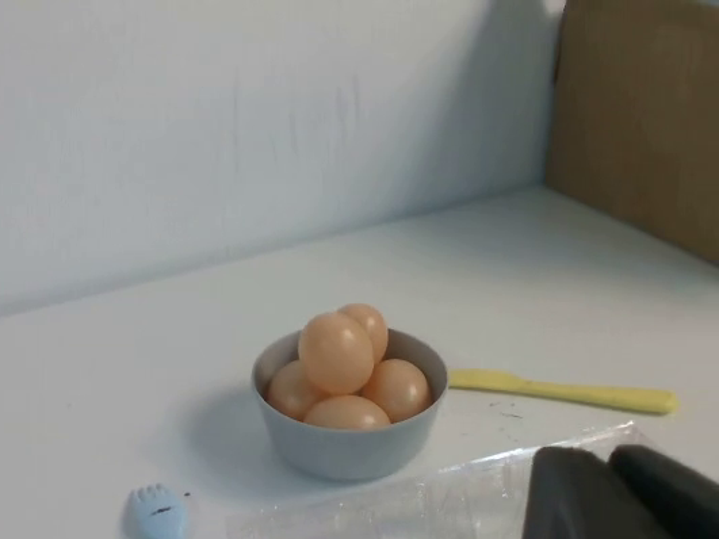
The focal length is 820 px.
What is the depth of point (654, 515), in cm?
9.4
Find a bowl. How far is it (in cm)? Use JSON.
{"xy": [337, 454], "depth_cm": 46.5}
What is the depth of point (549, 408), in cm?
53.3
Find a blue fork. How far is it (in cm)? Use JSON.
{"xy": [160, 513], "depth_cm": 45.2}
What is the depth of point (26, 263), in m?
0.699
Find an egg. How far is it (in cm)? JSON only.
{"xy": [335, 348], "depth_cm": 48.7}
